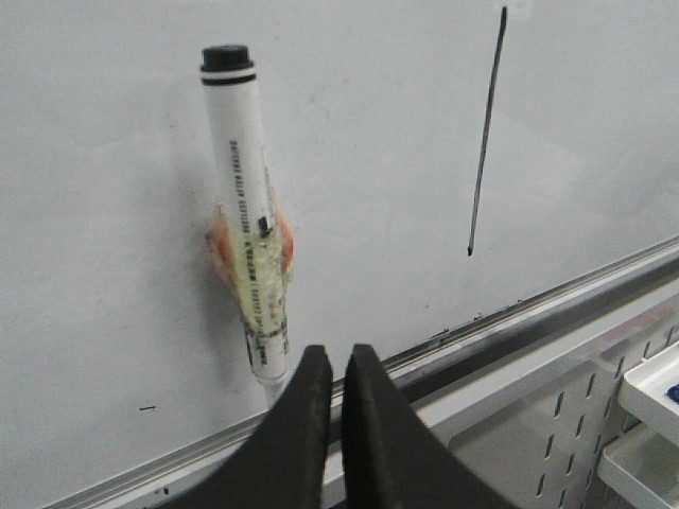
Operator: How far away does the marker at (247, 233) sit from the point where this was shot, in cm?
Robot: 15.8
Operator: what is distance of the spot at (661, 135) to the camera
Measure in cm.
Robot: 31.0
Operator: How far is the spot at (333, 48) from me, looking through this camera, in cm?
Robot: 17.4
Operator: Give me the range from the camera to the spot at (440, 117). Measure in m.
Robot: 0.210
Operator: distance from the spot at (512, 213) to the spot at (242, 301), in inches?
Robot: 5.9
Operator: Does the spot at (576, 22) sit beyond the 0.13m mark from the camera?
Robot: Yes
